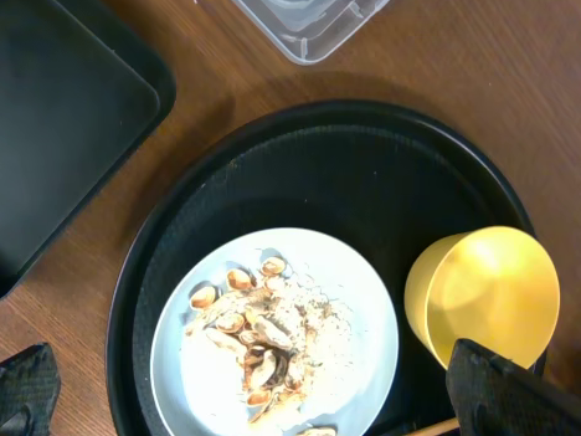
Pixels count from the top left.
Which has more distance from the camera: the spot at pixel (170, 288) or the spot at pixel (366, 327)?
The spot at pixel (366, 327)
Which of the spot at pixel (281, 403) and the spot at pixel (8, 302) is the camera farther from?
The spot at pixel (281, 403)
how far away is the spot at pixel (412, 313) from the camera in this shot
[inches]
13 inches
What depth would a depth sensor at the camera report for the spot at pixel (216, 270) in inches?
11 inches
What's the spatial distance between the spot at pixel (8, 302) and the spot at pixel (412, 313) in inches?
12 inches
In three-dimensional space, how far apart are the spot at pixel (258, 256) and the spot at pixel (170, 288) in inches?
3 inches
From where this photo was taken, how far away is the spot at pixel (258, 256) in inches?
12 inches
